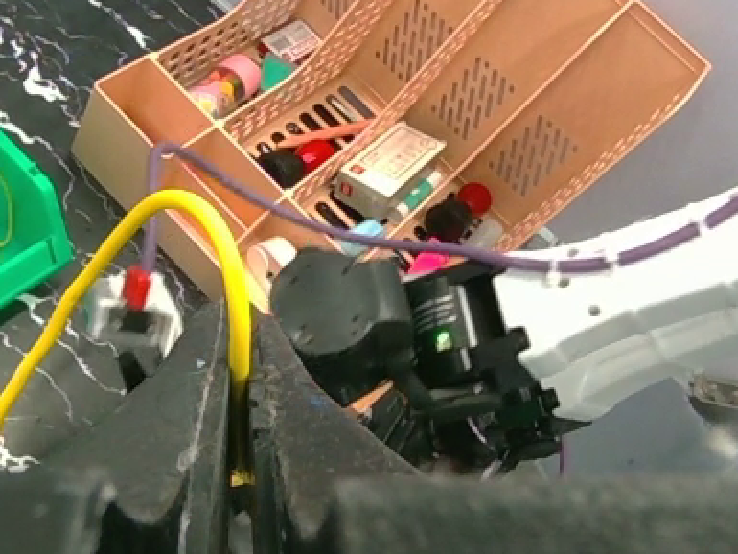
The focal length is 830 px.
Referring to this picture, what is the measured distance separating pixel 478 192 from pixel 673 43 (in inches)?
9.18

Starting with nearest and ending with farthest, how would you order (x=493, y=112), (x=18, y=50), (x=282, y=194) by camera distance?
(x=282, y=194) → (x=18, y=50) → (x=493, y=112)

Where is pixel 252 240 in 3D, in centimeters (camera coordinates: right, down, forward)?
(-9.6, -3.0, 66.9)

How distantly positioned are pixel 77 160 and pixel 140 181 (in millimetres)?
73

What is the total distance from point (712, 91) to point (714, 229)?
33.4 cm

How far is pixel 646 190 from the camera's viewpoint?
822mm

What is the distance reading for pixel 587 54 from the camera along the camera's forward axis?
0.731 m

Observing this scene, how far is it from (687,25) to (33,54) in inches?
22.06

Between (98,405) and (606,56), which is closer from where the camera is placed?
(98,405)

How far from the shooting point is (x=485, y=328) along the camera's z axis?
1.583 feet

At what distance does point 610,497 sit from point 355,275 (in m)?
0.395

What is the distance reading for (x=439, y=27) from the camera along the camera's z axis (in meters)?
0.789

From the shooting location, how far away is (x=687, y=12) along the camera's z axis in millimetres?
703

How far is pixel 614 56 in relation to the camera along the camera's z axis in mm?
722

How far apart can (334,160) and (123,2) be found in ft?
0.910

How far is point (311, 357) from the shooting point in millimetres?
417

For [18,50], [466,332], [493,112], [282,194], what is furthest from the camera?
[493,112]

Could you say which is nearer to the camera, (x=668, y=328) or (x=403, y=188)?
(x=668, y=328)

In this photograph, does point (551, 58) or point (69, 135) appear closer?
point (69, 135)

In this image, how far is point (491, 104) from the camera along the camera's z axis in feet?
2.638

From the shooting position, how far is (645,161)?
0.804m

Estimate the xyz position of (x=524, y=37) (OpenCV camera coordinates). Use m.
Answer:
(0.136, -0.214, 0.751)

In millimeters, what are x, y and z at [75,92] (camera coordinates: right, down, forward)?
(-262, -164, 705)
